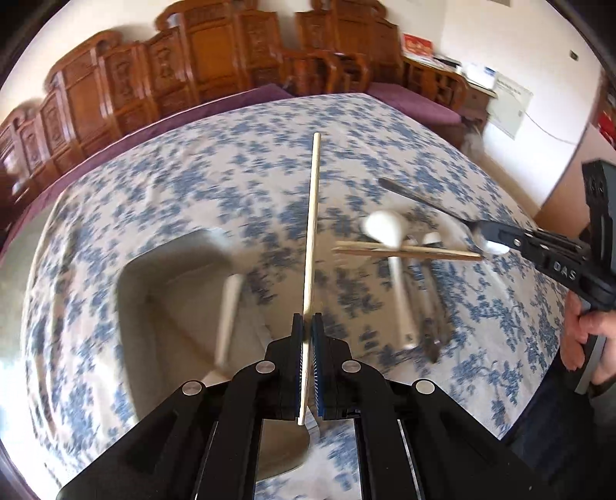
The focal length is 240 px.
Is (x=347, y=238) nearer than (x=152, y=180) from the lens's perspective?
Yes

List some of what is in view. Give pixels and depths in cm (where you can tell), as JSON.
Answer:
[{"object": "white utensil", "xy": [228, 312], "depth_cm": 20.8}, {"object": "pale wooden chopstick", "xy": [312, 226]}, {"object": "grey utensil tray", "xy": [153, 277], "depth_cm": 21.0}]

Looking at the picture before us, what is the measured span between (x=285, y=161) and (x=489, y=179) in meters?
0.421

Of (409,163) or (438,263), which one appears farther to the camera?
(409,163)

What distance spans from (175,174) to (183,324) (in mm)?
279

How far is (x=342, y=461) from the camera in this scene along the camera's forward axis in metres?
0.141

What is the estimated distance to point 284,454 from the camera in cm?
14.5

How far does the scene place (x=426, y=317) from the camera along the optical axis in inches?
8.37

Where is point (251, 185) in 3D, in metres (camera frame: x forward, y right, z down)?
(0.319, -0.080, -0.108)

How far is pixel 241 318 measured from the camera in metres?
0.211

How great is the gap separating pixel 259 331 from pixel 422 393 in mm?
166

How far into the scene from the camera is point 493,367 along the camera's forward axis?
0.578 feet

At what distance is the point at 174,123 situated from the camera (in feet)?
2.496

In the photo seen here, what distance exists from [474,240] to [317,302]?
0.547 feet

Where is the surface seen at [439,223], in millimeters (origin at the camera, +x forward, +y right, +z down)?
(286, 180, -53)

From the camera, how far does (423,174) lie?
35.0 centimetres

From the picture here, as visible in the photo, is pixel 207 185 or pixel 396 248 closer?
pixel 396 248

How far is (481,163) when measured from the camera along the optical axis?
135.0 cm
